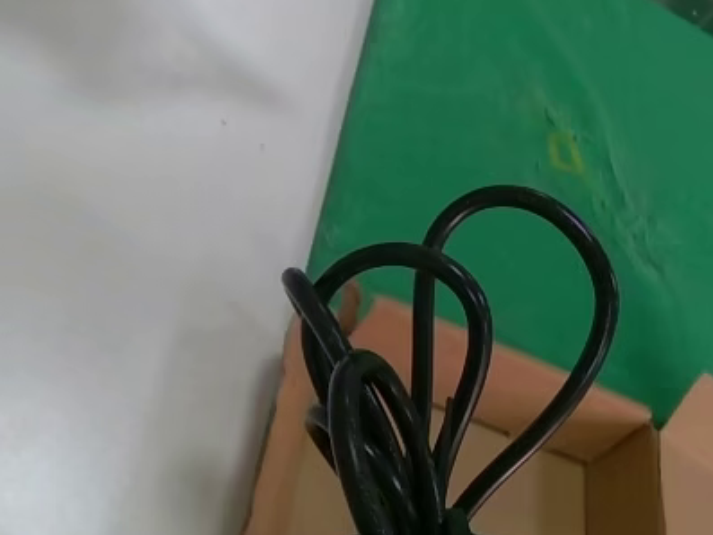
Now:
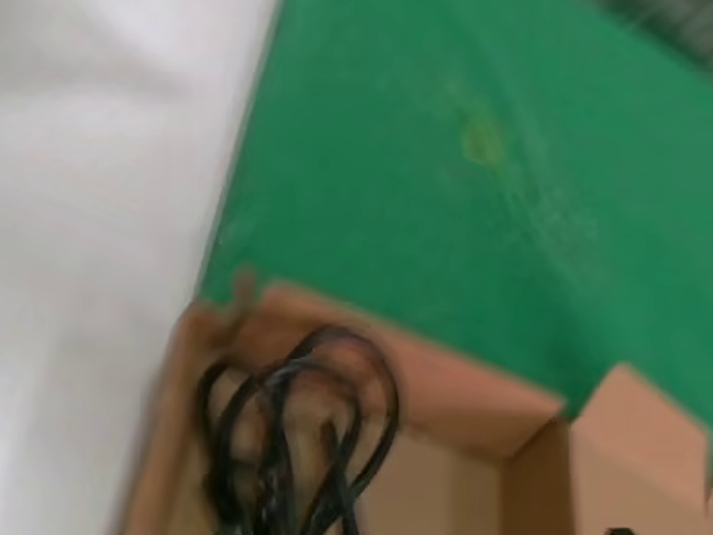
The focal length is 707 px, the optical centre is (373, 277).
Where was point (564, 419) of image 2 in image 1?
[653, 425]
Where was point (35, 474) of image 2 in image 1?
[161, 459]
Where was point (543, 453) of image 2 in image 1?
[630, 457]
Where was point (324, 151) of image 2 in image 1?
[416, 158]
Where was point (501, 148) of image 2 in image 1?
[585, 155]
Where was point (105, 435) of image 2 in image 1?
[221, 425]
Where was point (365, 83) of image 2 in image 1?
[454, 91]
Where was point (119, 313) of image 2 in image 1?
[232, 311]
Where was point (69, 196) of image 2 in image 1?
[185, 200]
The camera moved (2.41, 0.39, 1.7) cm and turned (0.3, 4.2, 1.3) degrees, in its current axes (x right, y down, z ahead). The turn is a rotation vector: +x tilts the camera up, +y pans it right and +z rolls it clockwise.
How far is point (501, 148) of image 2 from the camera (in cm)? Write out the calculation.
Same point in image 1: (585, 155)
Lens distortion: small
Corrected for the turn = (585, 155) rotated by (-0.3, -4.2, -1.3) degrees = (527, 157)
Parallax in x = 527 − 501 = 26 px
Pixels from centre = 527 − 373 = 154 px
Depth = (focal length × move right − pixels from centre × move ahead) / parallax = (707 × 2.41 − 154 × 1.7) / 26 = (1703.87 − 261.8) / 26 = 1442.07 / 26 = 55.5 cm
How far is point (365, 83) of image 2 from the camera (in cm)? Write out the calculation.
Same point in image 1: (454, 91)
Lens distortion: small
Corrected for the turn = (454, 91) rotated by (-0.3, -4.2, -1.3) degrees = (398, 95)
Parallax in x = 398 − 365 = 33 px
Pixels from centre = 398 − 373 = 25 px
Depth = (focal length × move right − pixels from centre × move ahead) / parallax = (707 × 2.41 − 25 × 1.7) / 33 = (1703.87 − 42.5) / 33 = 1661.37 / 33 = 50.3 cm
